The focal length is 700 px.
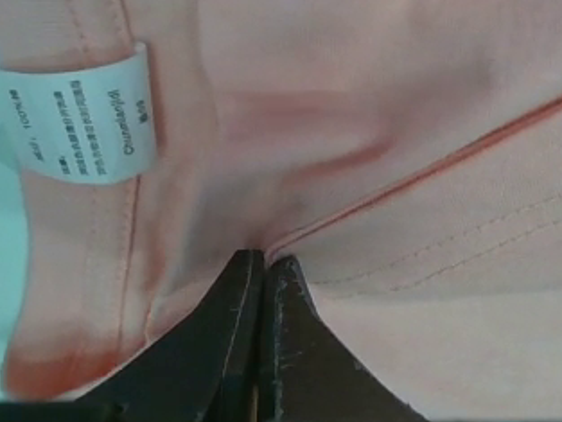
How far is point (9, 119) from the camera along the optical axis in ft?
0.484

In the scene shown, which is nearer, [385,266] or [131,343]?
[385,266]

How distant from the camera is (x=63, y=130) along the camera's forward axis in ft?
0.473

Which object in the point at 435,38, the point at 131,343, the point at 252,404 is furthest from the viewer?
the point at 131,343

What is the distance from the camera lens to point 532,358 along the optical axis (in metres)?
0.178

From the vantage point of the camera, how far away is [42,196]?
161 mm

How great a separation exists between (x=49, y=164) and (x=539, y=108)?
103mm

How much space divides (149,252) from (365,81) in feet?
0.209

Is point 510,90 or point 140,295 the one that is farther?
point 140,295

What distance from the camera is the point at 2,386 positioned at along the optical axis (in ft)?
0.655

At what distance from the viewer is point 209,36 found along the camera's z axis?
133 mm

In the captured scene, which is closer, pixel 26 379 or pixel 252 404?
pixel 252 404

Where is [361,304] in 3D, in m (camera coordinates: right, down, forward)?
(0.019, 0.021, 0.164)

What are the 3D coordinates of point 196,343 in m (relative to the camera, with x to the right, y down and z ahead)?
(-0.011, 0.018, 0.096)

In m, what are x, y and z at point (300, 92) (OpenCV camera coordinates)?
(0.004, -0.023, 0.137)

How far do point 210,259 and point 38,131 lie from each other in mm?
46

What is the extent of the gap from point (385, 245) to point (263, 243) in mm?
26

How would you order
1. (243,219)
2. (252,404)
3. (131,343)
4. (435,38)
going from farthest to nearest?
(131,343) → (243,219) → (435,38) → (252,404)

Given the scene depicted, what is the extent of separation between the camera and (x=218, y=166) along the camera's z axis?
14.5 centimetres

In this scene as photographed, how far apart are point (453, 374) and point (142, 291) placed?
8.1 centimetres

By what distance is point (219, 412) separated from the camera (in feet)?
0.242

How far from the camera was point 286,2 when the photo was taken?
4.96 inches

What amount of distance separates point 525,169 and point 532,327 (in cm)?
5.1
